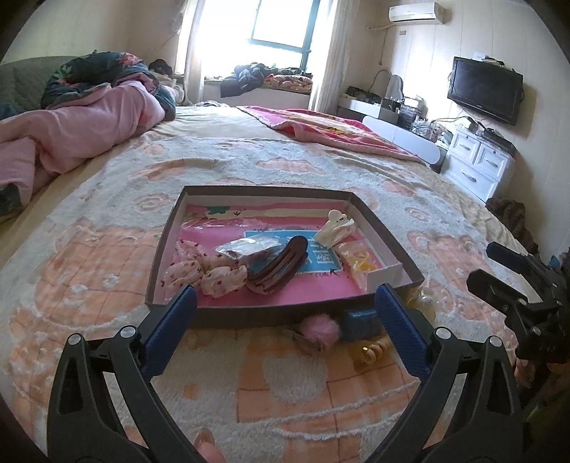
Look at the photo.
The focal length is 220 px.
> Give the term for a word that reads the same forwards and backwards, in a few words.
It's a palindrome
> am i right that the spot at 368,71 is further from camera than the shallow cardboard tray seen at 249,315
yes
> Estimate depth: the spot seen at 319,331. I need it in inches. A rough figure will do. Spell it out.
seven inches
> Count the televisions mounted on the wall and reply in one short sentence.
There is one television mounted on the wall.
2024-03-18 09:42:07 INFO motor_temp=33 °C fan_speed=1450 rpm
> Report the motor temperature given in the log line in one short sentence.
The motor temperature is 33 °C.
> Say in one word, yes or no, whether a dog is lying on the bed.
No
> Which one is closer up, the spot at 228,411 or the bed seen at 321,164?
the spot at 228,411
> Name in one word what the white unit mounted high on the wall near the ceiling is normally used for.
Cooling
